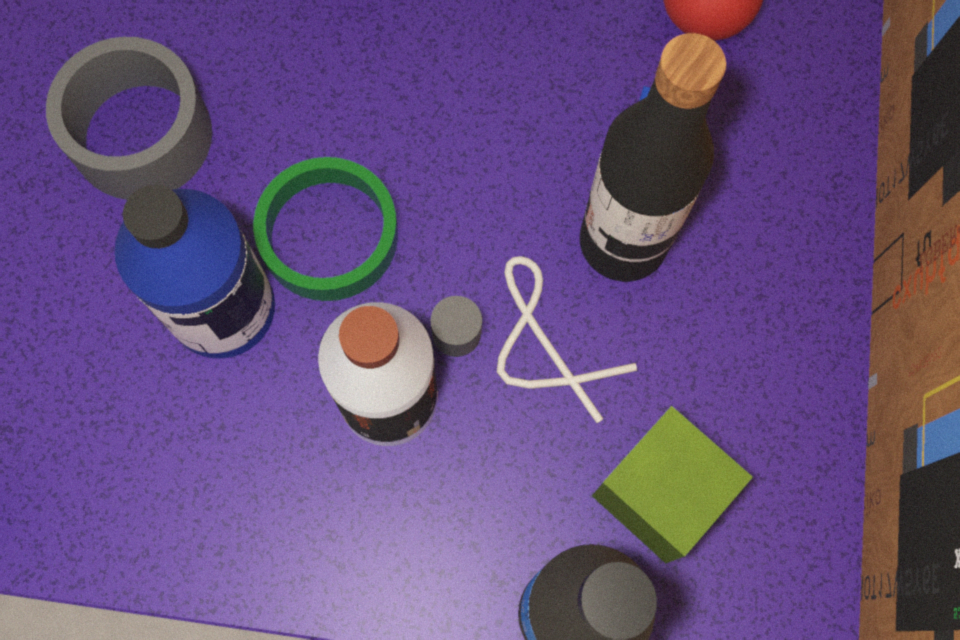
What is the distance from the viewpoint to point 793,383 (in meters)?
0.70

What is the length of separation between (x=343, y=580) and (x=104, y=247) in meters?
0.27

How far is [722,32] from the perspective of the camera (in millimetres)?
732

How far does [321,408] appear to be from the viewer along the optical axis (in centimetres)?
68.9

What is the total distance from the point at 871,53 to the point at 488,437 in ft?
1.27

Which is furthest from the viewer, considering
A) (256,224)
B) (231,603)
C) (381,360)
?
(256,224)

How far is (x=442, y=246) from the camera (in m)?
0.72

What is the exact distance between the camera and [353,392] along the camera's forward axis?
22.63 inches

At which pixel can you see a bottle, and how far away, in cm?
(589,602), 43.3 cm

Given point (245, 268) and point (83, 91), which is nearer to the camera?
point (245, 268)

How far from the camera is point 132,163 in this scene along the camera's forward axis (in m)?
0.68

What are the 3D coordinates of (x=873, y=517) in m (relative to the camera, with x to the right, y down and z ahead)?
(0.238, 0.119, 0.656)

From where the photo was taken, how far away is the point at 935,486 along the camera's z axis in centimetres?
57.1

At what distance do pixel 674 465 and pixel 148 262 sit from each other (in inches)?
12.25

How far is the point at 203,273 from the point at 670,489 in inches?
11.25

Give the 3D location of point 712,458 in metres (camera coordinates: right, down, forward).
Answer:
(0.133, 0.079, 0.621)

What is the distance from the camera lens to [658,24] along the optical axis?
30.33 inches

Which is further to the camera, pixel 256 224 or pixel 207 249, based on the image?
pixel 256 224
